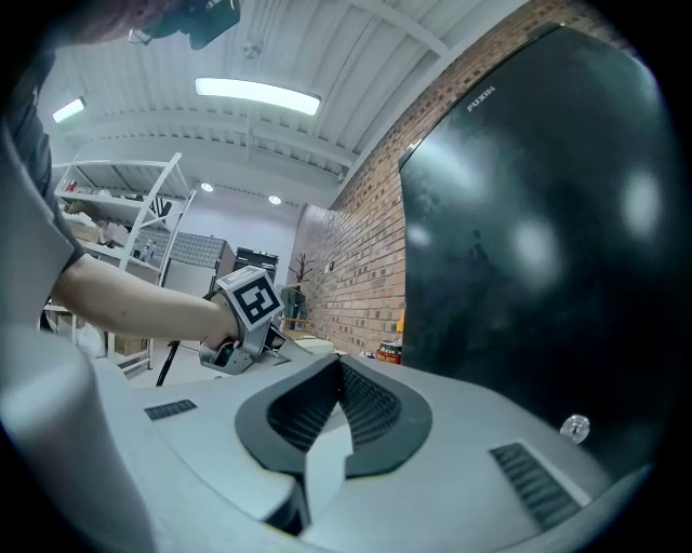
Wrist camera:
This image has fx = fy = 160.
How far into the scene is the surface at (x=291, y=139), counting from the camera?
1.51 m

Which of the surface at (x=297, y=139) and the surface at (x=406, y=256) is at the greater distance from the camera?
The surface at (x=297, y=139)

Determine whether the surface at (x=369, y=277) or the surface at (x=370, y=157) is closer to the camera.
The surface at (x=369, y=277)

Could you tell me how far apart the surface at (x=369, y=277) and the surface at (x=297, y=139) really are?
1.82 m

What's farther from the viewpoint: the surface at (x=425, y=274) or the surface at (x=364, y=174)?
The surface at (x=364, y=174)

